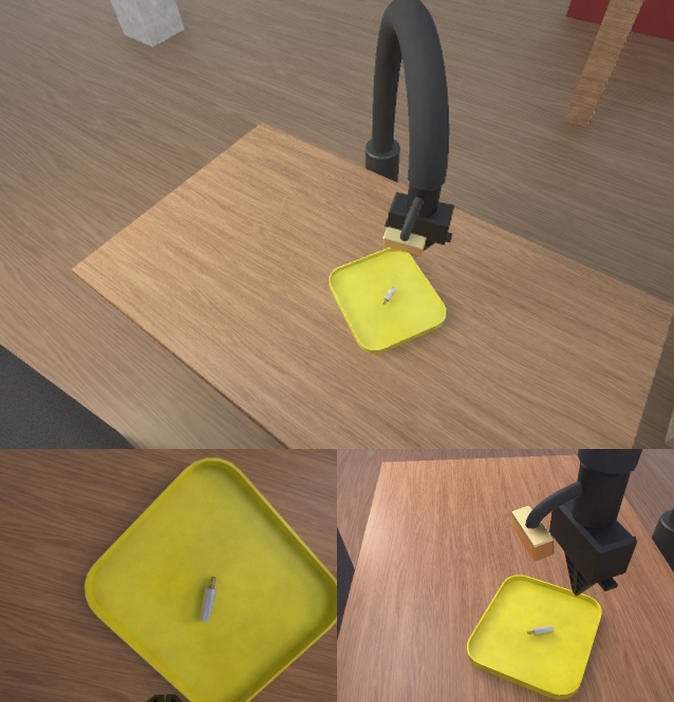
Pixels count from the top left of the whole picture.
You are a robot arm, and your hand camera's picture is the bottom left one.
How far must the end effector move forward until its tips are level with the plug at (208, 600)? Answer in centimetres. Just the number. 11.7
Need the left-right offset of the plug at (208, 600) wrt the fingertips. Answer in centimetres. 3.1 to the right
